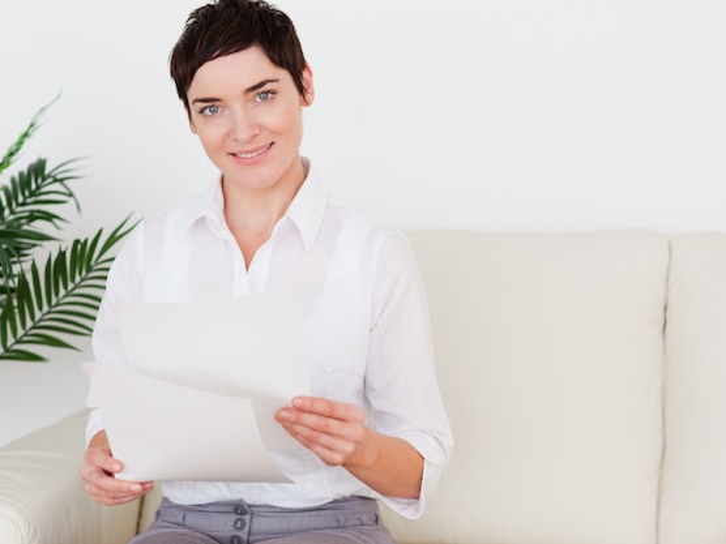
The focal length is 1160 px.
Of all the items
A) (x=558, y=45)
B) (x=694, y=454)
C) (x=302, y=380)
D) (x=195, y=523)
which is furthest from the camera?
(x=558, y=45)

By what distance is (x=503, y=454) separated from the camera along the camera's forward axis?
2030 mm

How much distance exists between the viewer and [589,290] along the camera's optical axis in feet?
6.86

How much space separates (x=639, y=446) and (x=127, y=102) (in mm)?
1339

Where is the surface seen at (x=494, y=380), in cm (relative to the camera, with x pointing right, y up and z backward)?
(23, -19, -206)

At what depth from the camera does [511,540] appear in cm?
201

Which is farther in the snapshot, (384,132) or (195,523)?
(384,132)

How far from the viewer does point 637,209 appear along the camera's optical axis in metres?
2.38

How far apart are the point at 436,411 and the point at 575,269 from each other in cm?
60

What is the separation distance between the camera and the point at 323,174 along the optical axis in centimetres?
251

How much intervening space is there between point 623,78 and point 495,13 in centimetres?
30

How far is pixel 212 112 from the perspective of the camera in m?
1.63

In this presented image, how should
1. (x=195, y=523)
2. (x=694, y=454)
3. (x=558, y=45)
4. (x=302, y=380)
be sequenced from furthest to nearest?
(x=558, y=45), (x=694, y=454), (x=195, y=523), (x=302, y=380)

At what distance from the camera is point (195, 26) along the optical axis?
161cm

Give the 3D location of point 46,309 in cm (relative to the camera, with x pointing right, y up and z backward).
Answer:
(-72, -9, -265)

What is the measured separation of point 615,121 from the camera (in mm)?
2377

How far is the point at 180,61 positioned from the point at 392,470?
0.63 m

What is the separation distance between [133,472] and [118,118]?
4.26ft

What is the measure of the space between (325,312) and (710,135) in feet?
3.53

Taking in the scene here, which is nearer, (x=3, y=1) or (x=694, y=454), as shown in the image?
(x=694, y=454)

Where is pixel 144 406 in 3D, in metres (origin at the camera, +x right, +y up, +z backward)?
(-0.25, -0.16, -1.35)

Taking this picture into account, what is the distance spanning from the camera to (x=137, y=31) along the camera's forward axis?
2.56m
